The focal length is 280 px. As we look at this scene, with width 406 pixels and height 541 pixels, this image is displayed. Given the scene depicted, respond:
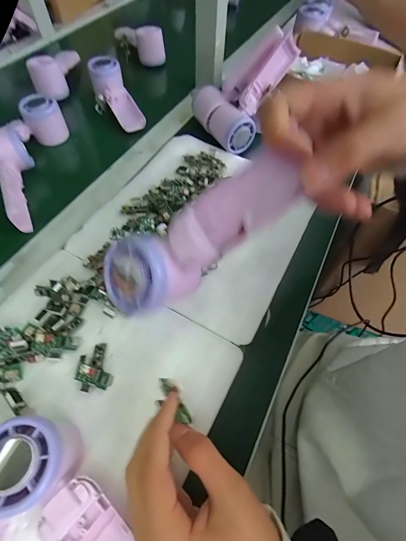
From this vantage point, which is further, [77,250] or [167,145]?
[167,145]

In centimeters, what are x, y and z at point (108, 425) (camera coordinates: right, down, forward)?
(-8.3, 13.7, 24.2)

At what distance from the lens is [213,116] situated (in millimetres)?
432

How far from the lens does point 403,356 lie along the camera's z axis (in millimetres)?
261

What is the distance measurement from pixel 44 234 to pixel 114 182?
0.120m

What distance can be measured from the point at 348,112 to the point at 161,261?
147 mm

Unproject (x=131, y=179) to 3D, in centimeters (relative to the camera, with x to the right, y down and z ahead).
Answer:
(-10.5, -13.4, 40.3)

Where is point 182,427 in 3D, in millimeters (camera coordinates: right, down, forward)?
(-15, 114, 200)

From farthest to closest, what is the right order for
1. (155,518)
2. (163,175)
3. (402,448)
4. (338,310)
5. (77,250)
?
(338,310), (163,175), (77,250), (402,448), (155,518)

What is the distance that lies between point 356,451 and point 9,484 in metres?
0.302

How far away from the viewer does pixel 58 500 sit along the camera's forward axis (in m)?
0.188

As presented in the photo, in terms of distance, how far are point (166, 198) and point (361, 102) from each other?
0.230m

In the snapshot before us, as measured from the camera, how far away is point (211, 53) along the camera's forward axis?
1.565 feet

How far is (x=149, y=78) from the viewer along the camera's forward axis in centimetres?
60.0

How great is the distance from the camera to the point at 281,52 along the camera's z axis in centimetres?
40.5

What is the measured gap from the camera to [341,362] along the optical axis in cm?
37.7

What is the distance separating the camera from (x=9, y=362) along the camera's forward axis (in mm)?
255

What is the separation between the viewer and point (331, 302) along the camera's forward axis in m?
0.609

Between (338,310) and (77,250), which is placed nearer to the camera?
(77,250)

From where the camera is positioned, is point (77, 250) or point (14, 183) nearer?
point (77, 250)

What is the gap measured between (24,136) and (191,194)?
28.8 centimetres

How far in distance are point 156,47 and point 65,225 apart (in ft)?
1.498

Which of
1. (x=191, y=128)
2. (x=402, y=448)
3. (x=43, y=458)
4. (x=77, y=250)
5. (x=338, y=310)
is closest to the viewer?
(x=43, y=458)
